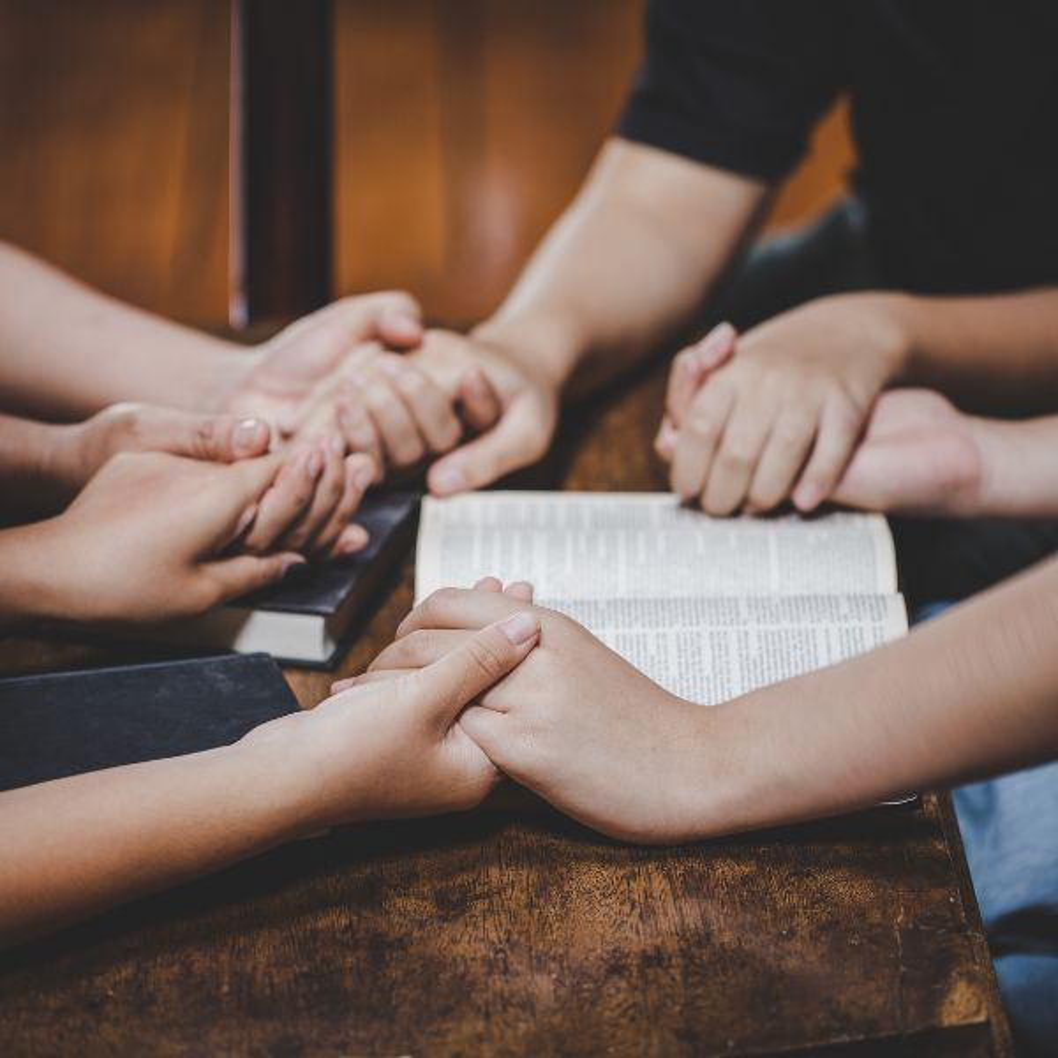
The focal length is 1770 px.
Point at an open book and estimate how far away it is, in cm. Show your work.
Location: (678, 581)
Edge pixels: (420, 535), (903, 619)
Apparent size = √((903 - 420)² + (619 - 535)²) = 490 px
Actual size ≈ 23.8 cm
Depth = focal length × actual size / apparent size = 1770 × 23.8 / 490 = 86.0 cm
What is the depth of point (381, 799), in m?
0.726
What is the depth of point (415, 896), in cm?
71.6
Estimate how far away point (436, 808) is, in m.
0.737
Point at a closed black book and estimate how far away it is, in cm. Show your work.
Location: (307, 598)
Edge pixels: (134, 633), (413, 535)
Apparent size = √((413 - 134)² + (633 - 535)²) = 296 px
Actual size ≈ 14.1 cm
Depth = focal length × actual size / apparent size = 1770 × 14.1 / 296 = 84.3 cm
